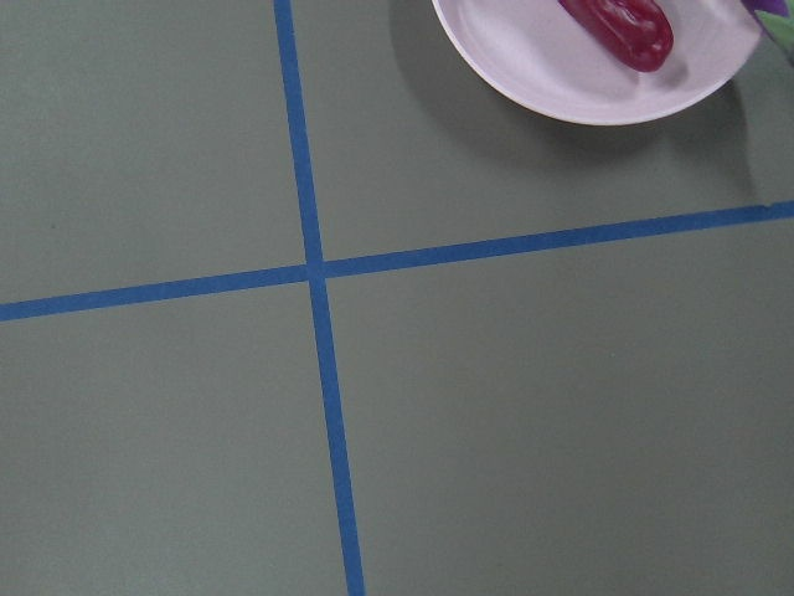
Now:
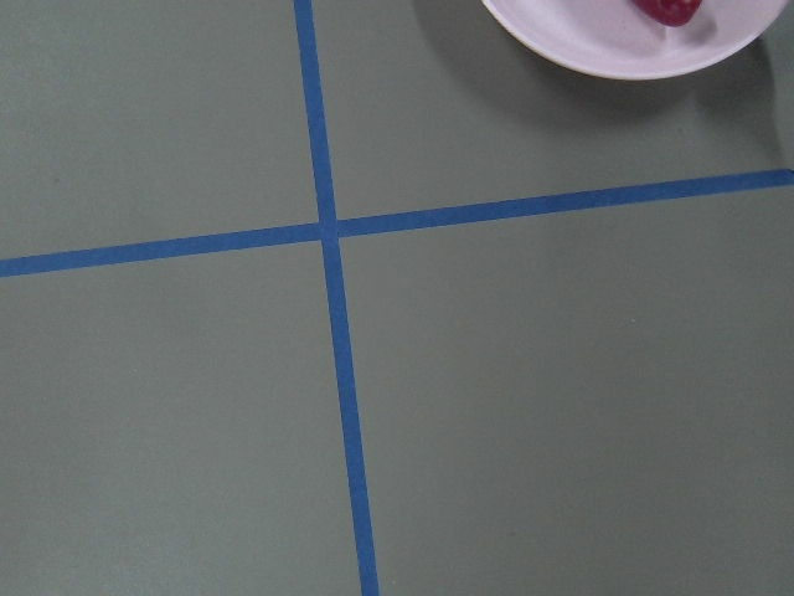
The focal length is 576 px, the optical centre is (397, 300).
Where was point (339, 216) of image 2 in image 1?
[325, 258]
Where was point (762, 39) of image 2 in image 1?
[733, 81]
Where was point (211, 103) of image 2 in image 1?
[201, 151]
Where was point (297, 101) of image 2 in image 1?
[284, 147]
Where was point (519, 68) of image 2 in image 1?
[498, 113]
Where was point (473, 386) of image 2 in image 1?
[458, 423]
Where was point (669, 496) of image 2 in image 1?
[653, 529]
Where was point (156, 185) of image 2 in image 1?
[149, 230]
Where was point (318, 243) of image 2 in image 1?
[305, 284]
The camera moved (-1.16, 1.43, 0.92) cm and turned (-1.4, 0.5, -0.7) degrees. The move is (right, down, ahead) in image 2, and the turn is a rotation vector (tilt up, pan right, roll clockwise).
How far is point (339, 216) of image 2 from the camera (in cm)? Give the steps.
Match in image 1: (325, 258)
Lens distortion: small
Corrected for the turn = (325, 258) rotated by (1.4, -0.5, 0.7) degrees = (320, 243)
Disparity in y = 243 - 216 = 27 px
Pixels from centre = 243 - 300 = -57 px
Depth = (focal length * move down - pixels from centre * move ahead) / disparity = (576 * 1.43 - (-57) * 0.92) / 27 = (823.68 - (-52.44)) / 27 = 876.12 / 27 = 32.4 cm
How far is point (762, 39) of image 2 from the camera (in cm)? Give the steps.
Match in image 1: (733, 81)
Lens distortion: small
Corrected for the turn = (733, 81) rotated by (1.4, -0.5, 0.7) degrees = (732, 70)
Disparity in y = 70 - 39 = 31 px
Pixels from centre = 70 - 300 = -230 px
Depth = (focal length * move down - pixels from centre * move ahead) / disparity = (576 * 1.43 - (-230) * 0.92) / 31 = (823.68 - (-211.6)) / 31 = 1035.28 / 31 = 33.4 cm
